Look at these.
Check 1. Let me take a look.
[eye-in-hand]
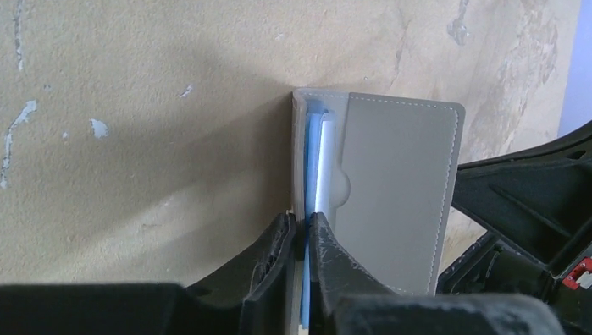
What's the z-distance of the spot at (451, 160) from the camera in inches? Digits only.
6.7
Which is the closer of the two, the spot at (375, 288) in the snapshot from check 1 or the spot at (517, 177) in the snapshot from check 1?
spot at (375, 288) in the snapshot from check 1
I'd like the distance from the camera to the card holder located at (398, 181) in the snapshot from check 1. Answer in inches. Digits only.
6.8
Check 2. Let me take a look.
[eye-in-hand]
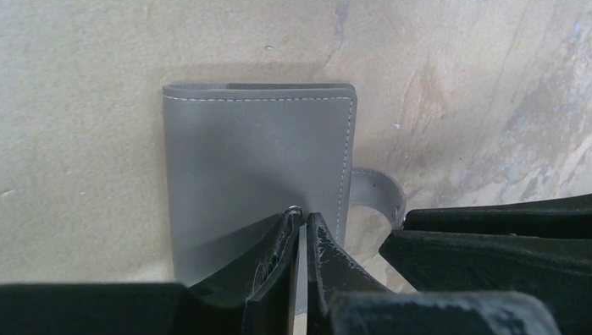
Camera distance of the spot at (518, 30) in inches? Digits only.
8.0
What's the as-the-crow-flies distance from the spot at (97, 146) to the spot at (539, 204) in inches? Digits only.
6.4
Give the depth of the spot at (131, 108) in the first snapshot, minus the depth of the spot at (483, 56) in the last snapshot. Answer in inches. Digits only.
-2.1
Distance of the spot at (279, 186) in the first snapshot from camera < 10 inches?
yes
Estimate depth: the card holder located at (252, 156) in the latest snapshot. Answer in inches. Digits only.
5.7
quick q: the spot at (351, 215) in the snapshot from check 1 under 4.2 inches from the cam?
no
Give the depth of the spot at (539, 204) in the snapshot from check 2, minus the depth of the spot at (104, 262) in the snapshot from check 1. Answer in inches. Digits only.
-0.8
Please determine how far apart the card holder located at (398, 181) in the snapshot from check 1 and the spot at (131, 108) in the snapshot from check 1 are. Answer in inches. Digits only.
4.7
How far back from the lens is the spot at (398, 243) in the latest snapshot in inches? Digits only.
5.5
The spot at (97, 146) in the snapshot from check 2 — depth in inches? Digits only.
5.1
